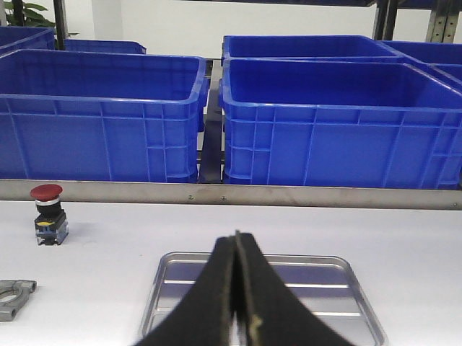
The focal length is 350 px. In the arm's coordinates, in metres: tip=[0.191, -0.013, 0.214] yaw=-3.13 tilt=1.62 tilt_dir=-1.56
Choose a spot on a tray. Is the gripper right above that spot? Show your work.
Tray: pixel (173, 281)
Spot straight below the gripper: below the picture
Error right in the picture ≈ -0.063 m
Error up in the picture ≈ 0.253 m
Picture right, in the arm's axes = (cos(yaw), sin(yaw)) = (cos(-3.13), sin(-3.13)) = (-1.000, -0.012)
Picture up, in the arm's axes = (-sin(yaw), cos(yaw)) = (0.012, -1.000)
Move = error right × picture right + error up × picture up = -0.063 × (-1.000, -0.012) + 0.253 × (0.012, -1.000) = (0.066, -0.252) m
Target = tip + move = (0.191, -0.013) + (0.066, -0.252) = (0.257, -0.265) m
Distance to move = √(0.066² + (-0.252)²) = 0.260 m
Lined up (within 0.02 m)? 0.260 ≥ 0.02, so no
